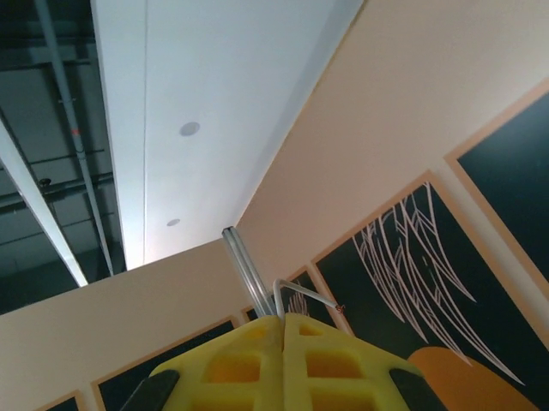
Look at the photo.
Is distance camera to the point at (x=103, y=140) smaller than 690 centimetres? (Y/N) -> Y
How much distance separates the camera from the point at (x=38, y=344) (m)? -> 0.680 metres
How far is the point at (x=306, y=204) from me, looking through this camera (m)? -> 0.618 metres
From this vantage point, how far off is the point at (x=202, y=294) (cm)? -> 84.2 centimetres
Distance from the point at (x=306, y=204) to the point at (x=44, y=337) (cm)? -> 60.1 centimetres
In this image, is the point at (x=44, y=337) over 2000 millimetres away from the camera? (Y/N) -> N
